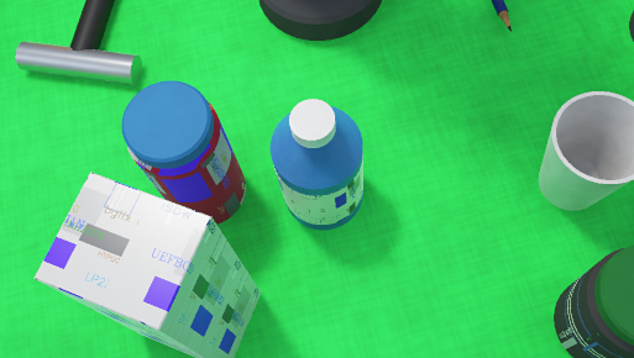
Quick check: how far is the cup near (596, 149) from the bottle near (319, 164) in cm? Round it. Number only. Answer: 24
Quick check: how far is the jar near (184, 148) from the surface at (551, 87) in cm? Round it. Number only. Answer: 33
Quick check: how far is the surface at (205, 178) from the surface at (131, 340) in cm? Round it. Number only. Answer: 16
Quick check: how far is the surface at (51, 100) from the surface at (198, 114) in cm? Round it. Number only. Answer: 24
